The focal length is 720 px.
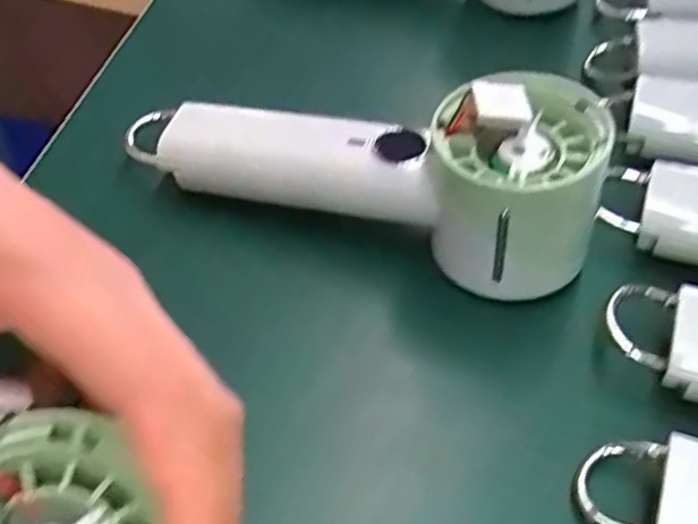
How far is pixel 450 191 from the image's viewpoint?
10.31 inches

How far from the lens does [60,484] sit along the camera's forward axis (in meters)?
0.178

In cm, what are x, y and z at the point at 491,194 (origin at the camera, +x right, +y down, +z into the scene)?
(4.8, -2.3, 24.5)

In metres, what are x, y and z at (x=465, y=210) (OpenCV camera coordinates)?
(0.042, -0.019, 0.262)

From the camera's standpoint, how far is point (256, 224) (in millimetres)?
304

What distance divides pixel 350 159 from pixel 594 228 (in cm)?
10.4

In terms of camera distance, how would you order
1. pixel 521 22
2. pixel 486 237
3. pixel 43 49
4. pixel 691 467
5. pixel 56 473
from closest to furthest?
pixel 56 473
pixel 691 467
pixel 486 237
pixel 521 22
pixel 43 49

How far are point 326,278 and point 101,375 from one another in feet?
0.492

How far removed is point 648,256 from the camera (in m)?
0.296

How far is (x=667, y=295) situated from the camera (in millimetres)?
269

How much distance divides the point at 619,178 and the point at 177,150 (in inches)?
7.42

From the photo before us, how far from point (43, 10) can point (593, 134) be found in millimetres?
707

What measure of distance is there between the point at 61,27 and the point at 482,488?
2.350 feet

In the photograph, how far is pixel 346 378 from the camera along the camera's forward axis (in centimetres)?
31.0

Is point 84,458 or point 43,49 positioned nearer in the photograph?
point 84,458

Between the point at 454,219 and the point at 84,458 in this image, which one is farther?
the point at 454,219

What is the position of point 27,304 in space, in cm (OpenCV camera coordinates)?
(-7.7, 1.0, 17.3)

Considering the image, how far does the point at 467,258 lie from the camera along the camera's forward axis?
0.278 m

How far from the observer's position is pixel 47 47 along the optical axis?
795 millimetres

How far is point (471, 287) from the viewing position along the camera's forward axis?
0.286 meters

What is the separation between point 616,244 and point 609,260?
0.56 inches

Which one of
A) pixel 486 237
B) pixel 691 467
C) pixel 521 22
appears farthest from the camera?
pixel 521 22

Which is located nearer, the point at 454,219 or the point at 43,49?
the point at 454,219
